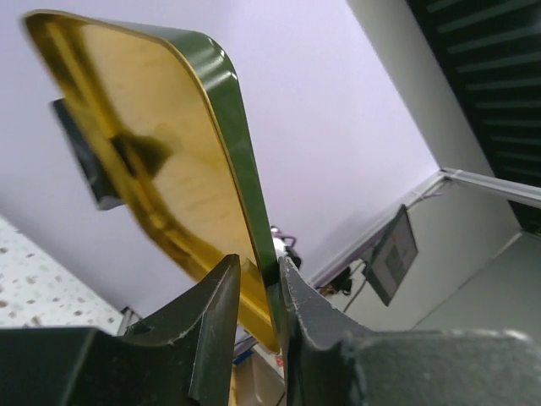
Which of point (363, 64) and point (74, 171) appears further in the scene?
point (363, 64)

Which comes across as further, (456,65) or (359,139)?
(456,65)

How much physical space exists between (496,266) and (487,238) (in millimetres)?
336

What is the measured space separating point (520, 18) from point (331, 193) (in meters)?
2.233

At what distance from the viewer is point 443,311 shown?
3470 mm

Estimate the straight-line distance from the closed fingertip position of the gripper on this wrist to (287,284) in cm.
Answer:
4.4

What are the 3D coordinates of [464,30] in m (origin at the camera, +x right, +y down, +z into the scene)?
(1.454, -1.353, 2.511)

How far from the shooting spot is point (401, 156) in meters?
0.961

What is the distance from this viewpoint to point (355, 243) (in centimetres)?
99.3

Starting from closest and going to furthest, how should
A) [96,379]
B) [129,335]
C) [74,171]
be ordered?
[96,379], [129,335], [74,171]

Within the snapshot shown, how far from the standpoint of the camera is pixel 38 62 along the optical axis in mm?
691

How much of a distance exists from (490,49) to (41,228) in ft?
9.866

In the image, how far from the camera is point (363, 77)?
86.3 centimetres

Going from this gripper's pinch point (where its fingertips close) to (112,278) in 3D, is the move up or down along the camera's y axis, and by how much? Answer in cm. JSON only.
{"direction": "down", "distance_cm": 16.5}

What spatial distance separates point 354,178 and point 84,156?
0.780 metres

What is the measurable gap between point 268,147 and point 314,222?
252 mm

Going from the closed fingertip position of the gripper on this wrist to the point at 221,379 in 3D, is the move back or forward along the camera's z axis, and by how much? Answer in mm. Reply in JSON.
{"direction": "back", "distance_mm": 44}

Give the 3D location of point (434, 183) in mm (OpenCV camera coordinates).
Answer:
(482, -66, 994)

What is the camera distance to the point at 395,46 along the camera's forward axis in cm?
274.3

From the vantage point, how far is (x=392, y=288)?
1.031m

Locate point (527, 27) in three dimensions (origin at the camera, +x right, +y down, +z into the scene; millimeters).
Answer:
(1652, -1171, 2148)

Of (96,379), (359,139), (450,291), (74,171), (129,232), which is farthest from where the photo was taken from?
(450,291)

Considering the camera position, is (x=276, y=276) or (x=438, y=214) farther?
(x=438, y=214)

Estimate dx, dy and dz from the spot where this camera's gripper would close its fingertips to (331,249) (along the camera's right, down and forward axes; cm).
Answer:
(17.4, 10.5, 83.4)

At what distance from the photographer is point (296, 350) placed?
0.257 ft

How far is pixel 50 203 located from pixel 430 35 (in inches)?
120.33

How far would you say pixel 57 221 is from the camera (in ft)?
2.568
